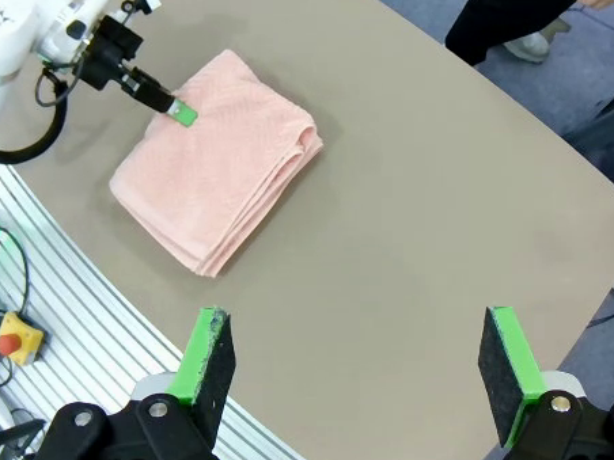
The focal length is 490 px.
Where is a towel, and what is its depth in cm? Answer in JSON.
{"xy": [223, 159], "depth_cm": 64.3}
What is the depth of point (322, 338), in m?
0.655
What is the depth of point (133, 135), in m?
0.714
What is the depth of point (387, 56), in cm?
72.6
